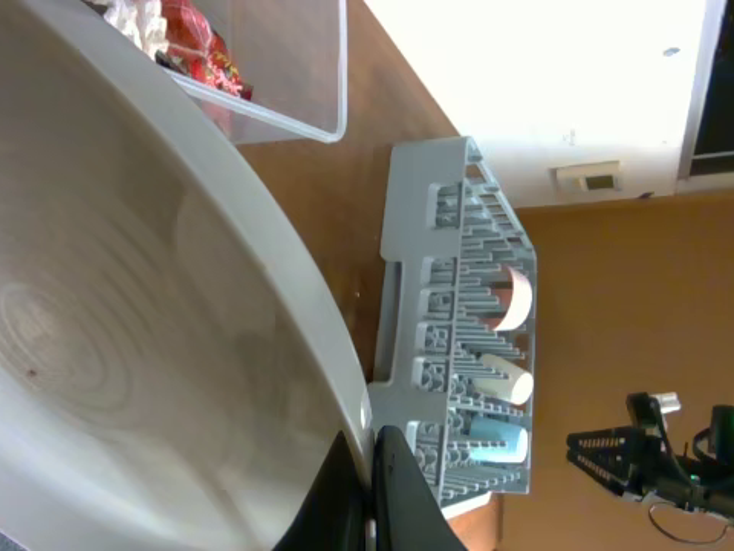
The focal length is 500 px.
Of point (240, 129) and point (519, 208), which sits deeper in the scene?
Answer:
point (519, 208)
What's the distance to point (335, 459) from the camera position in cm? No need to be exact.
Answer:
~8 cm
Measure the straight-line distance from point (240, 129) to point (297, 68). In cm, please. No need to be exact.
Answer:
~6 cm
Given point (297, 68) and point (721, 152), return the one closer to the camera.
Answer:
point (297, 68)
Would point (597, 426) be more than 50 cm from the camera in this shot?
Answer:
yep
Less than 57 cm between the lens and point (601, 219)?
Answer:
nope
